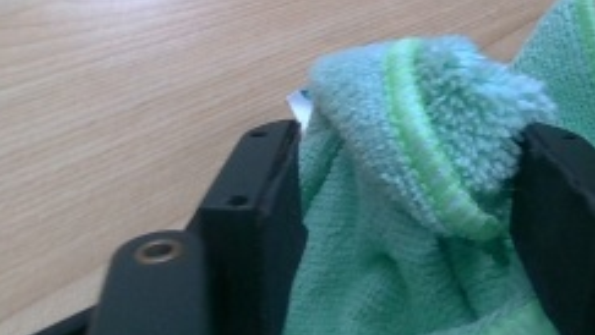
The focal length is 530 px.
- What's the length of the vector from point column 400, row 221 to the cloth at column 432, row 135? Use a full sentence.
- The vector from point column 400, row 221 to the cloth at column 432, row 135 has a length of 2.1 cm.
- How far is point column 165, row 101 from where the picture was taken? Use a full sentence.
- From the look of it, point column 165, row 101 is 18.5 cm from the camera.
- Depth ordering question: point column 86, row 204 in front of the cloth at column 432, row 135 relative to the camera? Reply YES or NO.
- NO
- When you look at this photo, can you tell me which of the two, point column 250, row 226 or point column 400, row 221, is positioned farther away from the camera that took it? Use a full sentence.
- Of point column 250, row 226 and point column 400, row 221, the more remote from the camera is point column 400, row 221.
